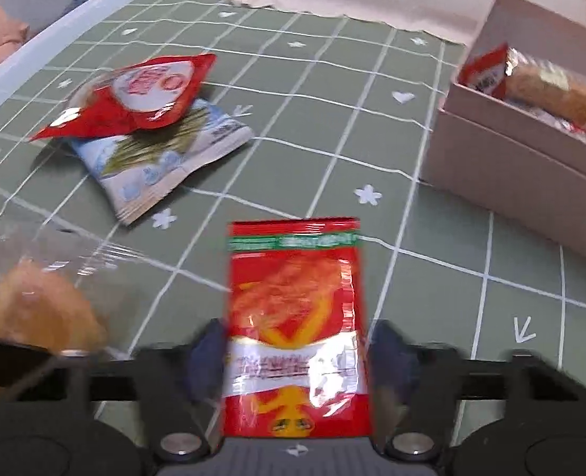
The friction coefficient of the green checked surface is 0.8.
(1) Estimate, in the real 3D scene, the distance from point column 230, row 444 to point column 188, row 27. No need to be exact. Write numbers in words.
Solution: Thirty-nine centimetres.
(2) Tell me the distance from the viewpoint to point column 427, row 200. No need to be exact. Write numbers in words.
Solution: Twenty-one centimetres.
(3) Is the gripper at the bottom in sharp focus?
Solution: No, the dark gripper at the bottom edge is blurry.
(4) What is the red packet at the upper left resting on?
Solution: It is resting partly on a blue and pale packet.
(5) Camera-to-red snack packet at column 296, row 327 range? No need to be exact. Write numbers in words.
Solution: Fourteen centimetres.
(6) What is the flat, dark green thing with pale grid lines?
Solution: A checked tablecloth or table covering
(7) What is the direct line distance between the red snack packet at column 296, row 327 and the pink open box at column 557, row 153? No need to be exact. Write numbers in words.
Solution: Fifteen centimetres.
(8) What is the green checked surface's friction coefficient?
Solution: The green checked surface's friction coefficient is 0.8.
